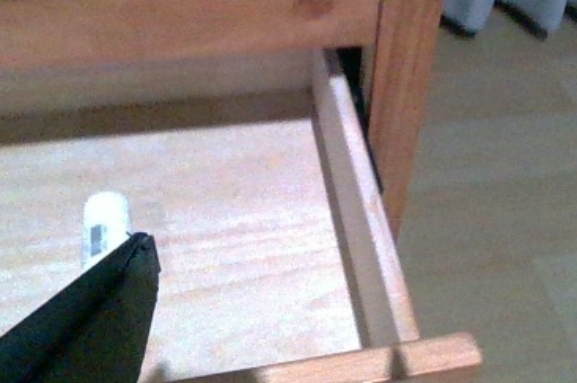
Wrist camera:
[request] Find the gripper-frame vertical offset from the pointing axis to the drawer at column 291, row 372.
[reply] down 12.8 centimetres
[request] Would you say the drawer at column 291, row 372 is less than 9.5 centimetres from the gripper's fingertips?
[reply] no
